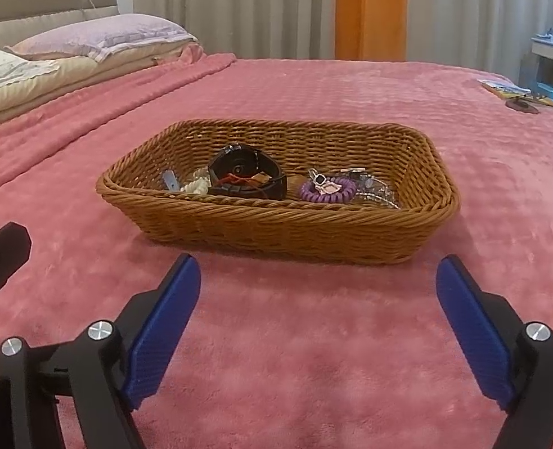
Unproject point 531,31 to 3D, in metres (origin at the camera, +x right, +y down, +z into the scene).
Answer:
(1.525, -1.125, 1.424)

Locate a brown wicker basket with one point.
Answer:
[278, 228]

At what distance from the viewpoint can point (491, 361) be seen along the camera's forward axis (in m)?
0.067

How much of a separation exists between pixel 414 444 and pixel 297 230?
15.7cm

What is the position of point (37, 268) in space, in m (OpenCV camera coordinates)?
(-0.218, 0.049, 0.261)

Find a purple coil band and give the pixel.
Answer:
(328, 192)

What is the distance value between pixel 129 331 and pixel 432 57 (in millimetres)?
2154

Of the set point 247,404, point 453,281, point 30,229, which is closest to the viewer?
point 453,281

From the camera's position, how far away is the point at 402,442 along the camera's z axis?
0.457 ft

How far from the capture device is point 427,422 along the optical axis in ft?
0.477

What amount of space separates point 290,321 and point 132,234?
17.7 cm

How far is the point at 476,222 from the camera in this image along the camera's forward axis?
0.288 meters

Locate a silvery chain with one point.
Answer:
[375, 193]

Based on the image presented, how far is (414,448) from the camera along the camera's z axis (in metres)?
0.135

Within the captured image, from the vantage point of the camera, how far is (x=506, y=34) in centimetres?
150.2

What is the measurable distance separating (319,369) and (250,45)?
6.873 feet

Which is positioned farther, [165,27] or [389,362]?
[165,27]

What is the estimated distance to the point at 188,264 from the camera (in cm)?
11.1

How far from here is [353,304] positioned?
227 mm

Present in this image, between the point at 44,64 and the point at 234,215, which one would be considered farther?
the point at 44,64

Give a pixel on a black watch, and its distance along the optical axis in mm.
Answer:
(243, 175), 316 mm
